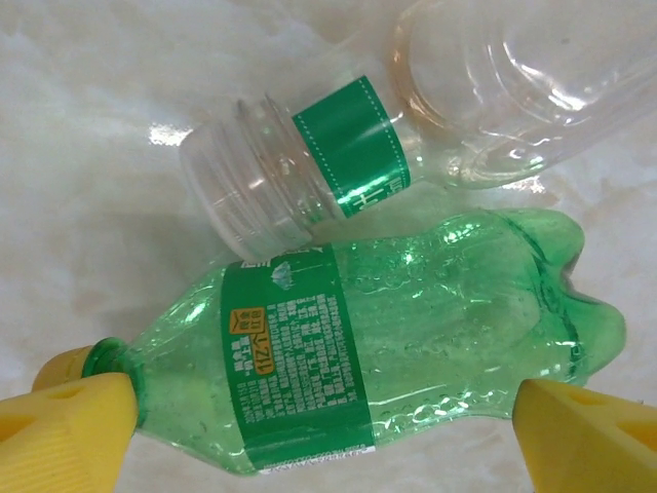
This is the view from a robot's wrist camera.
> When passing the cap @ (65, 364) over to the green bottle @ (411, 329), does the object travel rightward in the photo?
yes
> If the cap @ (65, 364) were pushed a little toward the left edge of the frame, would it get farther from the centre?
yes
